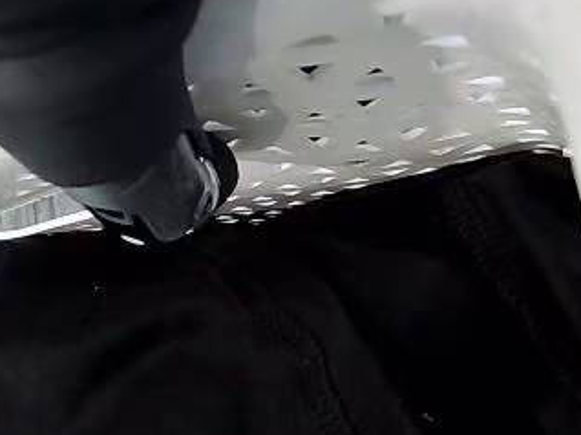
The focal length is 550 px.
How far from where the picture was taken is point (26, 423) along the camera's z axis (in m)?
0.149

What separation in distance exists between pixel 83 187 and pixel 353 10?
0.151 ft

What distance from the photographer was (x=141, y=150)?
7.1 centimetres

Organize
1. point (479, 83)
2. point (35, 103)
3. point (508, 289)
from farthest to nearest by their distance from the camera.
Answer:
point (508, 289), point (479, 83), point (35, 103)

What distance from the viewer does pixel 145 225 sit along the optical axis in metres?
0.097

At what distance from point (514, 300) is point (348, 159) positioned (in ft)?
0.200

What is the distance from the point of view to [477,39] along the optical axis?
0.076 m

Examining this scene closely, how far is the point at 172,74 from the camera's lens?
64 millimetres

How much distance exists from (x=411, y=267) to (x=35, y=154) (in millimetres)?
119

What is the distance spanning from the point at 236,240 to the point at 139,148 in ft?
0.313

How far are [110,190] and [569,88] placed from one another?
0.211 ft

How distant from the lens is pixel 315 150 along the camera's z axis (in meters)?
0.123

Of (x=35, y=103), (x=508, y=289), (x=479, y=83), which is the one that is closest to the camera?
(x=35, y=103)

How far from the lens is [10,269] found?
170 millimetres

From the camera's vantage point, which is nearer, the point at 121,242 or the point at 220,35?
the point at 220,35

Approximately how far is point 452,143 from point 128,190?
7.7 centimetres

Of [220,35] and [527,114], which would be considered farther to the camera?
[527,114]

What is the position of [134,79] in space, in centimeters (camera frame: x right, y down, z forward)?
(-1.7, -1.6, 5.9)

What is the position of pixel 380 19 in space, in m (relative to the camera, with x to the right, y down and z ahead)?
(0.012, -0.026, 0.072)

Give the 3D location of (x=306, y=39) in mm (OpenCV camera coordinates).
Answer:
(2, -25, 75)

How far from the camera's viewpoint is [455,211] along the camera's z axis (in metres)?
0.157

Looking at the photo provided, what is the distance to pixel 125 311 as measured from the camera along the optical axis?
0.156 metres
